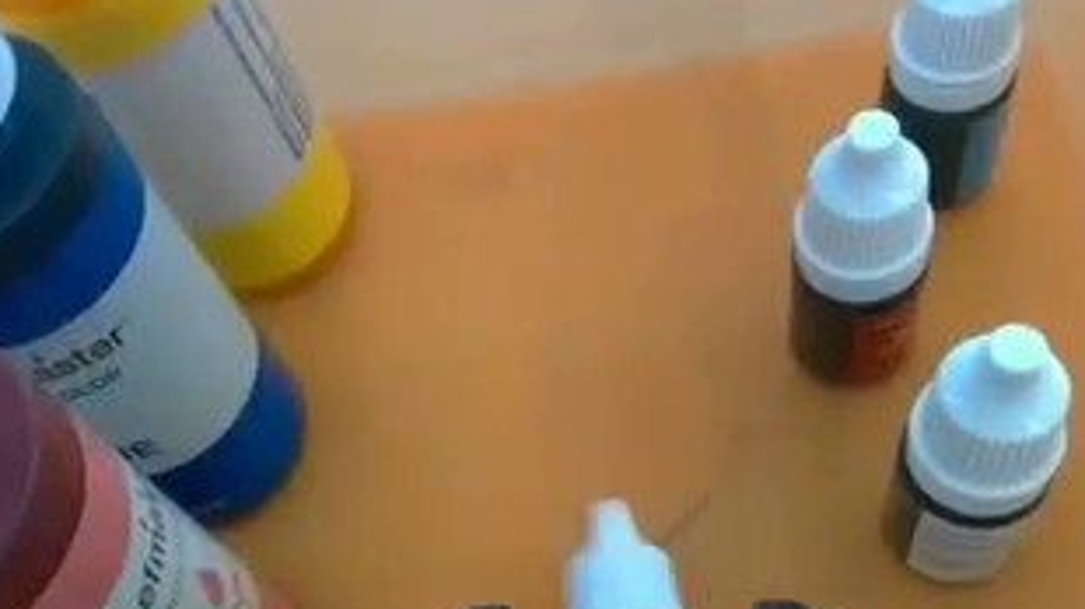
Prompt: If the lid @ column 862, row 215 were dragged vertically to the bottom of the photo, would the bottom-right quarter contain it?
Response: yes

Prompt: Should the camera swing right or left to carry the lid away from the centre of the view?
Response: left

